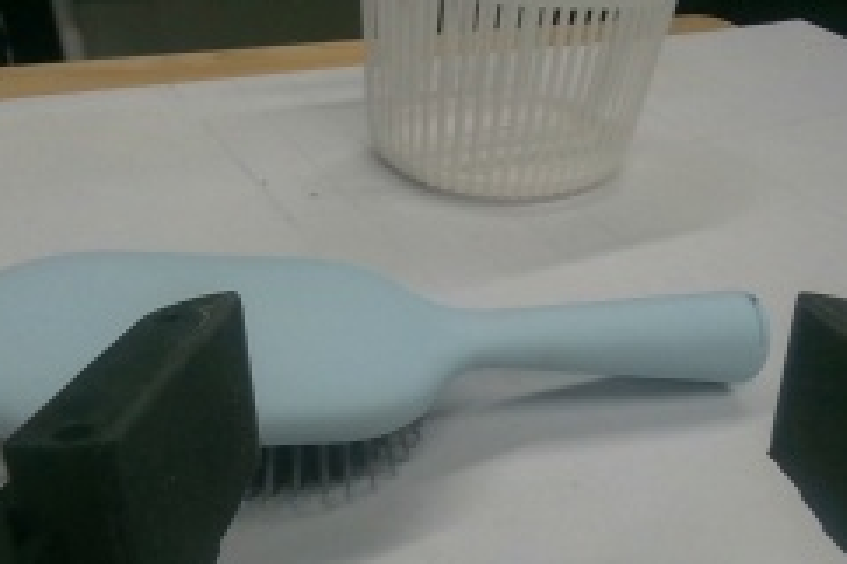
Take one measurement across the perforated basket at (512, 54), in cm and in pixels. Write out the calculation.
Actual size: about 11.8 cm
Opposite edges: (369, 85), (645, 85)
Size in pixels = 645 - 369 = 276 px
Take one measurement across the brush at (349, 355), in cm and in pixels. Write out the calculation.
Actual size: about 5.9 cm
Opposite edges: (345, 480), (352, 267)
Size in pixels = sqrt((352 - 345)^2 + (480 - 267)^2) = 213 px
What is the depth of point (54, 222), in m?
0.279
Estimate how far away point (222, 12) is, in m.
1.608
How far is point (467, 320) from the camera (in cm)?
21.1
